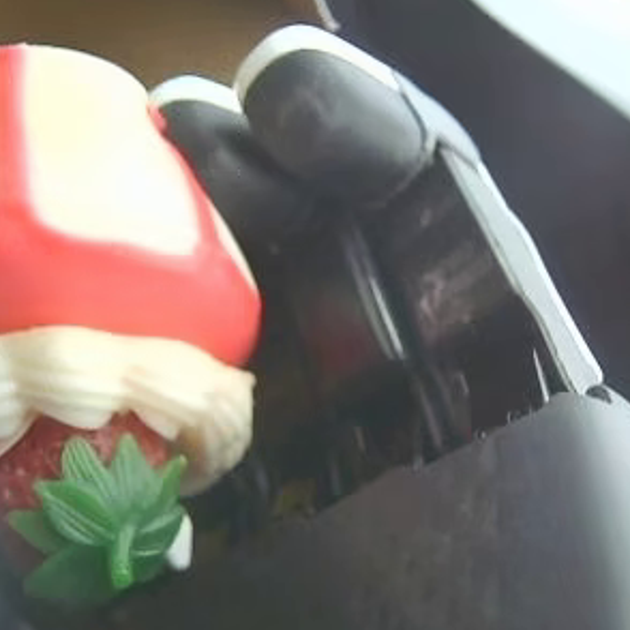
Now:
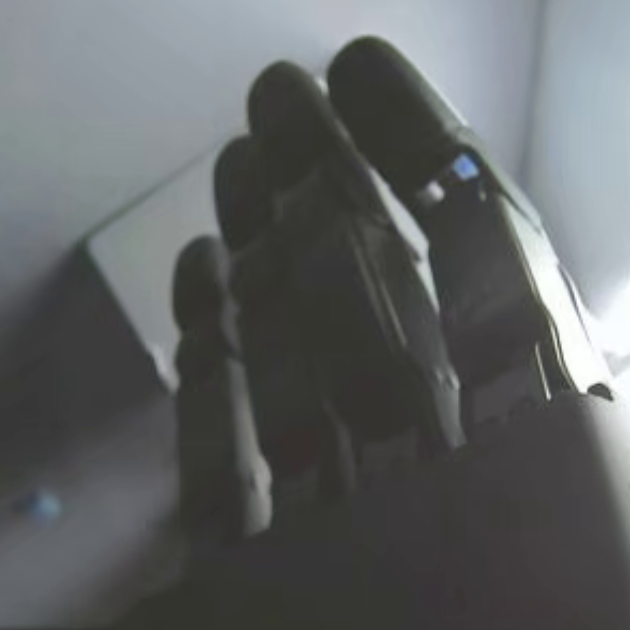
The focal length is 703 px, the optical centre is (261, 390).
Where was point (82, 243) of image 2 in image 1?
out of view
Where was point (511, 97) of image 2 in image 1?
out of view
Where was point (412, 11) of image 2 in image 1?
out of view
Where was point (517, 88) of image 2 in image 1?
out of view
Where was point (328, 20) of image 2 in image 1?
out of view
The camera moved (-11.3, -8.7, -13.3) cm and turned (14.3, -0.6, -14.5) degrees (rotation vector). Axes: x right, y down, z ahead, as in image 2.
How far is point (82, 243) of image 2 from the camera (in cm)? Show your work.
In image 1: out of view, so can't triangulate
Depth by eye ≈ 31.4 cm
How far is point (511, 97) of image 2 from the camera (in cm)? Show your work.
In image 1: out of view, so can't triangulate
Depth by eye ≈ 39.8 cm
